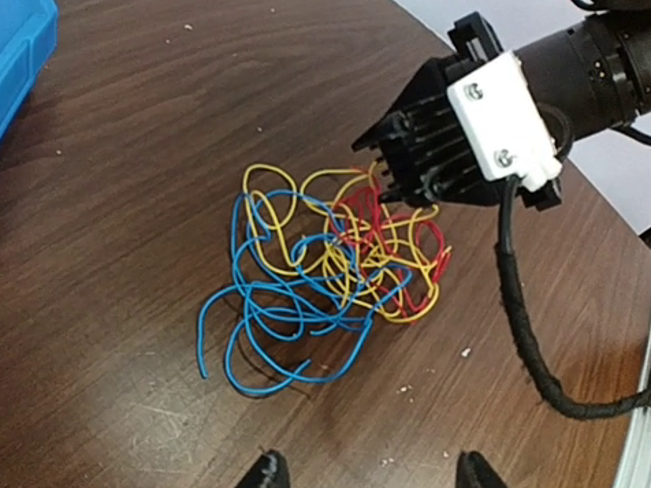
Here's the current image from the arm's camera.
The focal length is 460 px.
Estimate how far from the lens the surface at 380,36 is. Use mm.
Approximately 496 mm.
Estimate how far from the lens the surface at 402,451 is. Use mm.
Approximately 249 mm.
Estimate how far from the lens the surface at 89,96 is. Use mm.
Approximately 294 mm.
